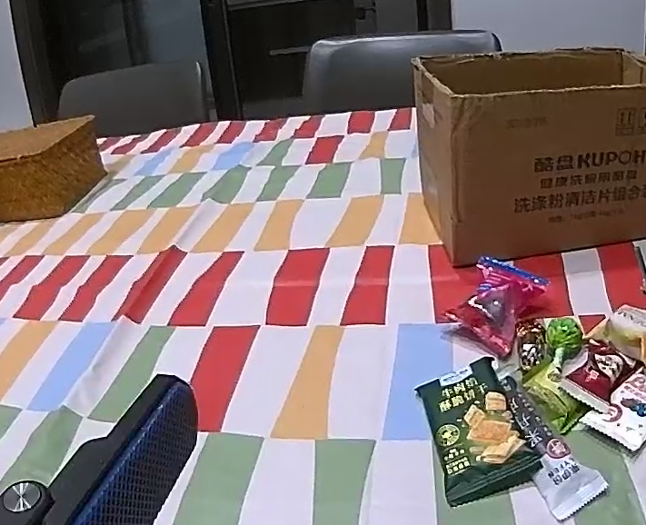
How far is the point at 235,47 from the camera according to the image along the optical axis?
179.6 cm

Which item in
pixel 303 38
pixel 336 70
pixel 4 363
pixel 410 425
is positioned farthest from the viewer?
pixel 303 38

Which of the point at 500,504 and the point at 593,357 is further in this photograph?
the point at 593,357

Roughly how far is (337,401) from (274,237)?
0.791 feet

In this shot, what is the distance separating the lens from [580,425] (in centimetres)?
29.4

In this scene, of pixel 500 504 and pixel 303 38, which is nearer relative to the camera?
pixel 500 504

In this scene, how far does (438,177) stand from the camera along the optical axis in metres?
0.47

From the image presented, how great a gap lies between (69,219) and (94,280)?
19.6 cm

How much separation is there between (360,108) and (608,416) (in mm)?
800

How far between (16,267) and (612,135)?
2.078ft

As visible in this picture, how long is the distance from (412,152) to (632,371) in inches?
18.04

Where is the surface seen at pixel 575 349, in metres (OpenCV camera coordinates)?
(0.164, 0.060, 0.340)

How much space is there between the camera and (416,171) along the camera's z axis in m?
0.65

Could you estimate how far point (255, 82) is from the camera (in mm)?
3671

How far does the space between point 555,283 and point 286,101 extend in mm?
3373

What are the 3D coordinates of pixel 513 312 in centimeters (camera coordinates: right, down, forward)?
(13.4, 3.7, 38.0)

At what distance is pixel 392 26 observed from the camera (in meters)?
1.69

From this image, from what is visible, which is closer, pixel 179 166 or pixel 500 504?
pixel 500 504

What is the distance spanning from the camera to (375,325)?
0.41 m

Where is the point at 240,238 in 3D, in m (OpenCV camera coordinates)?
(-0.085, -0.024, 0.565)

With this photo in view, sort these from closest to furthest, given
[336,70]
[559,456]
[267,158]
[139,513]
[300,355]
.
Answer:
[139,513], [559,456], [300,355], [267,158], [336,70]

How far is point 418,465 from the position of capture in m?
0.30

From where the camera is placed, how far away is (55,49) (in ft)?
6.16
